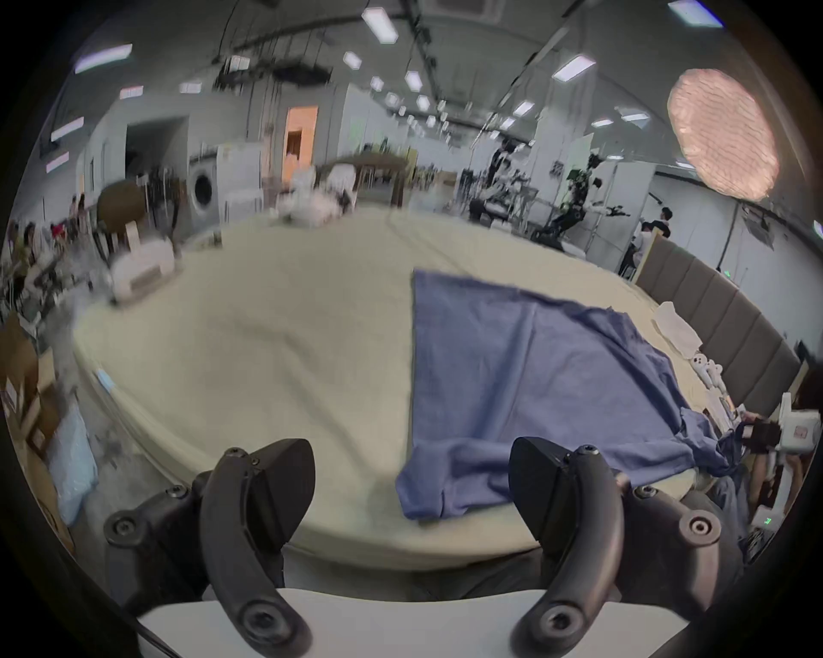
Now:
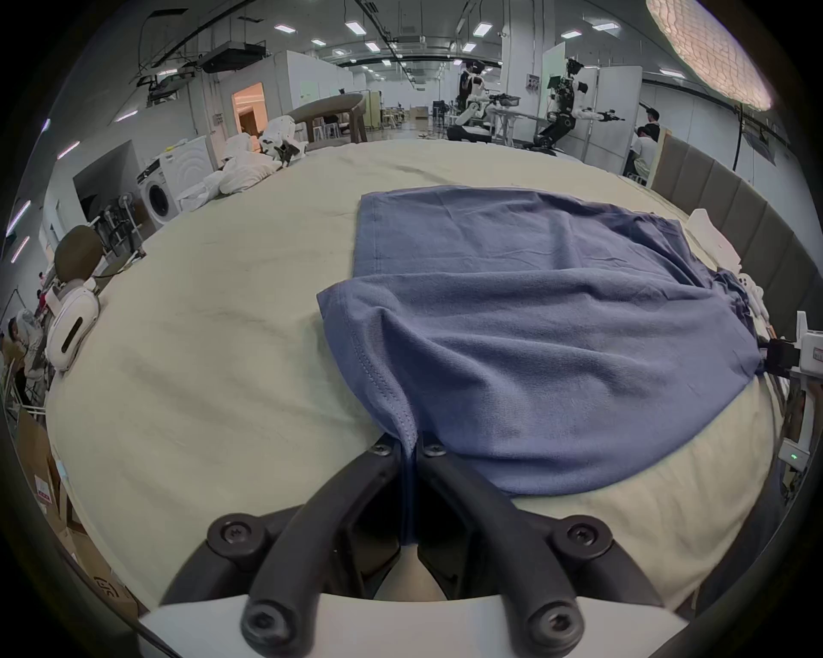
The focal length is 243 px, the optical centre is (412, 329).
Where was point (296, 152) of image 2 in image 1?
[349, 202]
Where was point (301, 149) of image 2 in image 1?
[353, 200]
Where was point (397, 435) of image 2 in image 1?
[439, 378]
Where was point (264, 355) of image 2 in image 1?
[371, 341]
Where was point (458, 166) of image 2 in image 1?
[475, 256]
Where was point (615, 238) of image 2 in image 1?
[567, 322]
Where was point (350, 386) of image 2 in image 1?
[419, 360]
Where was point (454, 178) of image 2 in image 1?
[471, 267]
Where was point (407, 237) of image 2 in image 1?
[442, 303]
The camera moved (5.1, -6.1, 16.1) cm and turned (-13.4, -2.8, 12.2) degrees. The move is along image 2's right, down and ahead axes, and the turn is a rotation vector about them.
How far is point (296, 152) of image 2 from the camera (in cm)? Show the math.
Match in image 1: (349, 202)
Lens distortion: too large to triangulate
Depth by eye ≈ 63.8 cm
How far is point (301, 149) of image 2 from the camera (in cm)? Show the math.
Match in image 1: (353, 200)
Lens distortion: too large to triangulate
Depth by eye ≈ 67.1 cm
